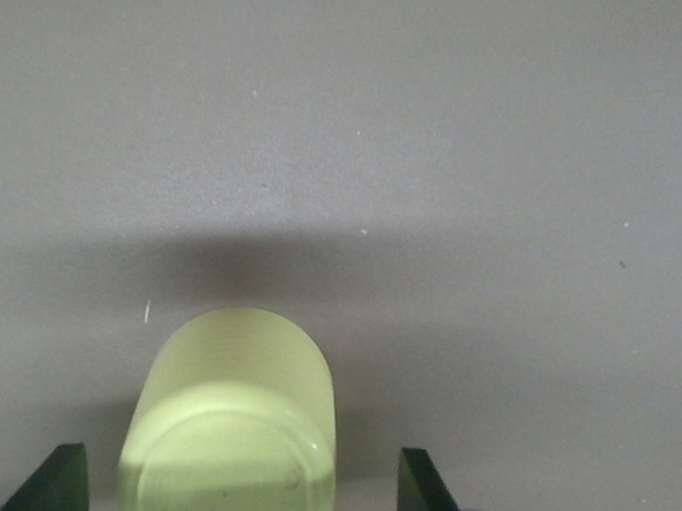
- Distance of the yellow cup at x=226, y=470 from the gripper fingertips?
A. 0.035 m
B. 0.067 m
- A. 0.035 m
